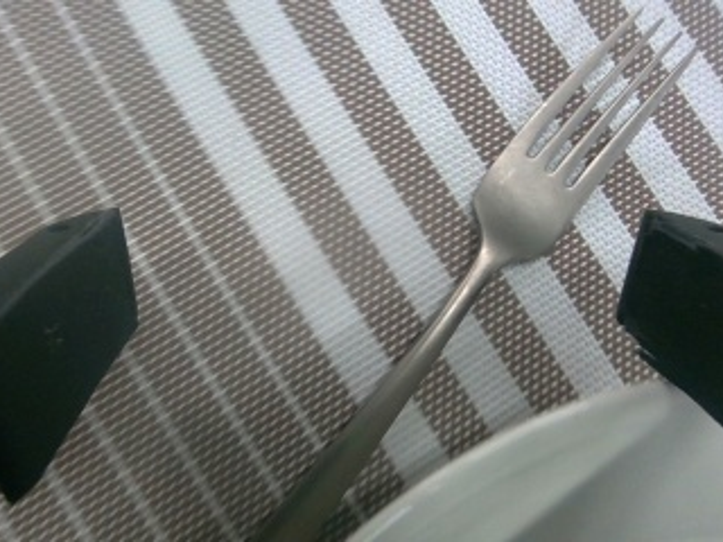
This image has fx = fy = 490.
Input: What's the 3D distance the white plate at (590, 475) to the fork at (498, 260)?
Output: Approximately 5.1 centimetres.
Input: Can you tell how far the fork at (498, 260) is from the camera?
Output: Approximately 11.7 centimetres.
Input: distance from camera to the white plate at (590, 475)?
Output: Approximately 10.7 centimetres.
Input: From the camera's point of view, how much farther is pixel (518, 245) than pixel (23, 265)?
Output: Approximately 5.3 centimetres.
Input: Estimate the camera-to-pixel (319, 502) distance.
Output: Approximately 10.5 centimetres.
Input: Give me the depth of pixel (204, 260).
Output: Approximately 11.0 centimetres.
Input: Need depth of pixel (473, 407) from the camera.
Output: Approximately 11.4 centimetres.
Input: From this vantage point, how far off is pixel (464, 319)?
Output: Approximately 11.6 centimetres.
